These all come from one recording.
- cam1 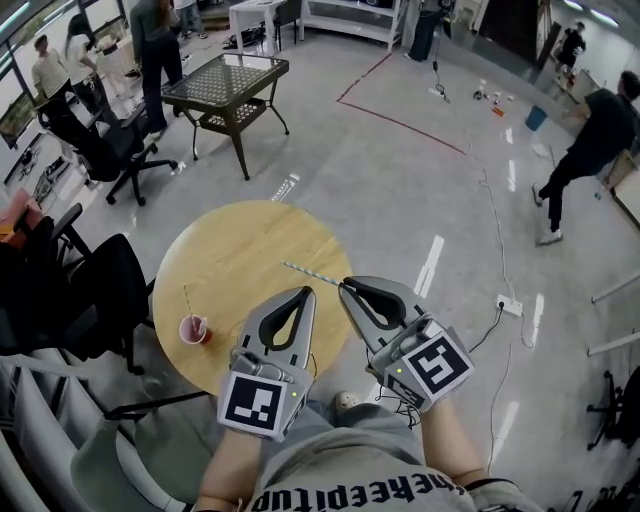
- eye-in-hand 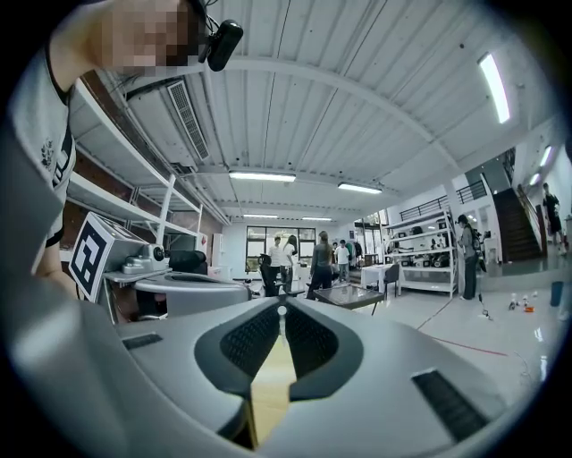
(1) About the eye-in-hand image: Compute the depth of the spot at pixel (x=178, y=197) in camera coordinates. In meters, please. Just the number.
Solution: 1.40
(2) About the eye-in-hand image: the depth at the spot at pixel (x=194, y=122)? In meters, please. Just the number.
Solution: 1.16
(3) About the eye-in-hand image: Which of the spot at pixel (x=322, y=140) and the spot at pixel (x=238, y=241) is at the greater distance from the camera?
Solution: spot at pixel (x=238, y=241)
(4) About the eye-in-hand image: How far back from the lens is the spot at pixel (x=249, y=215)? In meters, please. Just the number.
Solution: 4.31
